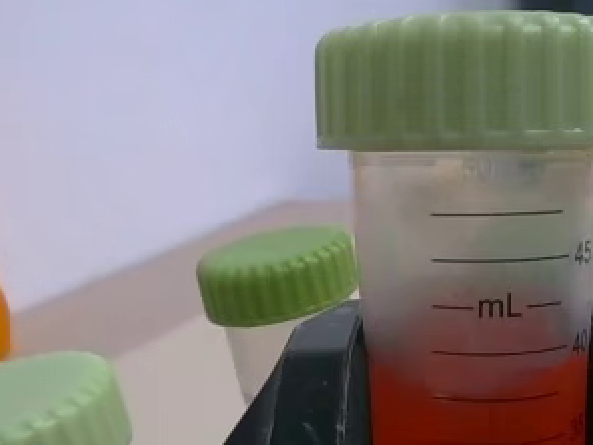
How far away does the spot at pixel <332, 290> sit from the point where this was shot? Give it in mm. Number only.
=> 160
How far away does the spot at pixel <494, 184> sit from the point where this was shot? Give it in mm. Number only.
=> 73
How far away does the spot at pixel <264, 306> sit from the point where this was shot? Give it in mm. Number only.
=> 158
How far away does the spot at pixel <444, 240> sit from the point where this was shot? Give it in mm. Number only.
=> 76
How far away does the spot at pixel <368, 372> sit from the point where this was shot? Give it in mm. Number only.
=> 85
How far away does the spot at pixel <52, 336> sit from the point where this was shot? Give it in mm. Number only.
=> 553
